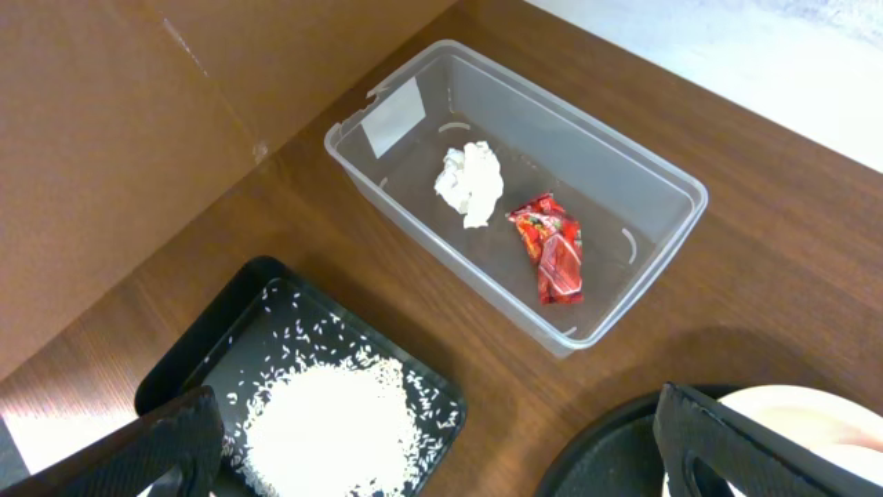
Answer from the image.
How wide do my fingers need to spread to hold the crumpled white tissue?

Around 3.0 inches

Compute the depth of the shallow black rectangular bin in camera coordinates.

Around 17.6 inches

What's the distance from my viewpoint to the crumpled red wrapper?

Around 17.3 inches

